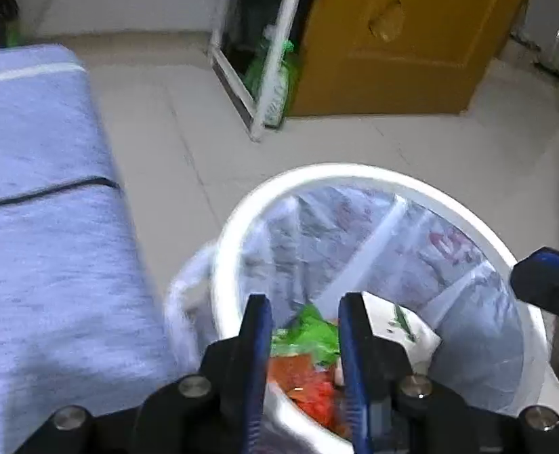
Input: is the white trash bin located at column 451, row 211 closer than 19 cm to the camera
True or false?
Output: false
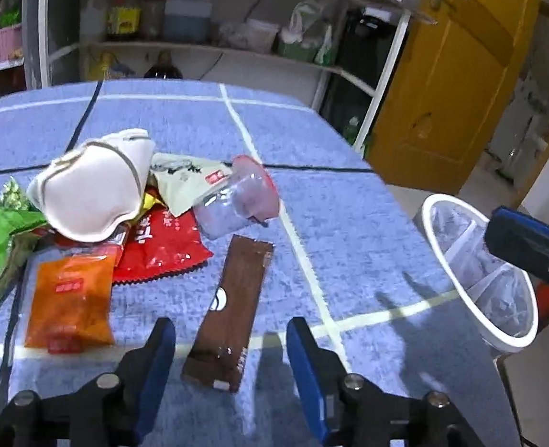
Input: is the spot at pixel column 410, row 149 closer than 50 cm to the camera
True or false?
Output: false
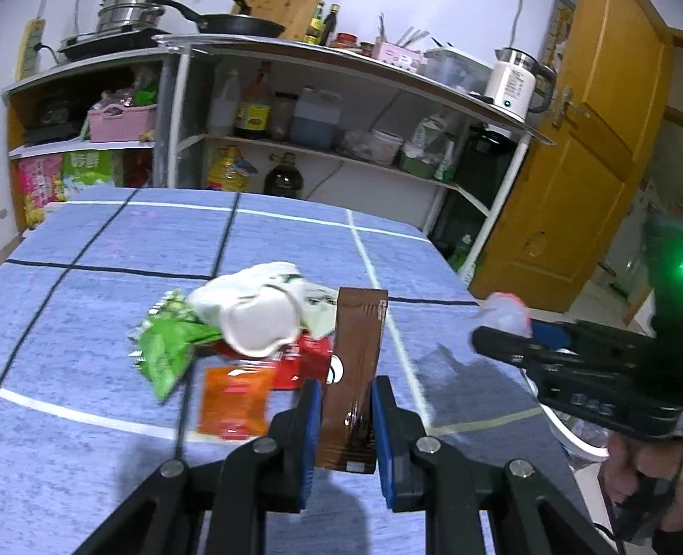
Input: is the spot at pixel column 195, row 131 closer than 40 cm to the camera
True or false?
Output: false
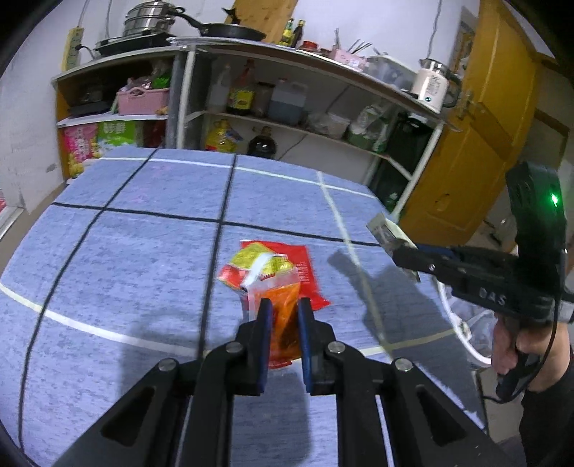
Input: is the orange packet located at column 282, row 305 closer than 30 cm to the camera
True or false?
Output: true
